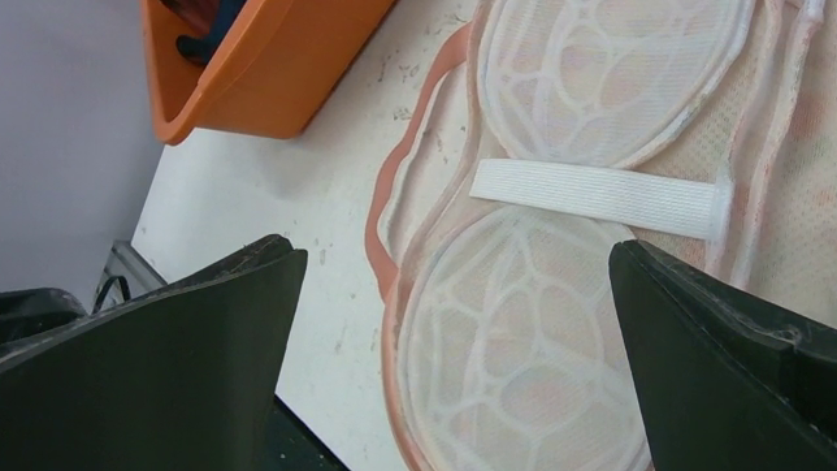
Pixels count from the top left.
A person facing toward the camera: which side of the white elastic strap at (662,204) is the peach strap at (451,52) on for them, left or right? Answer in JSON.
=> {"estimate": "right"}
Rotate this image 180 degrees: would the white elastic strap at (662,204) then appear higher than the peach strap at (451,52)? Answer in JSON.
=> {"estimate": "yes"}
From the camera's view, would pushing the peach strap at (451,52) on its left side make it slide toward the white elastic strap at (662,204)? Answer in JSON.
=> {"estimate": "yes"}
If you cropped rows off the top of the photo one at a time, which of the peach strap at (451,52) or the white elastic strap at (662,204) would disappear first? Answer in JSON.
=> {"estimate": "the peach strap"}
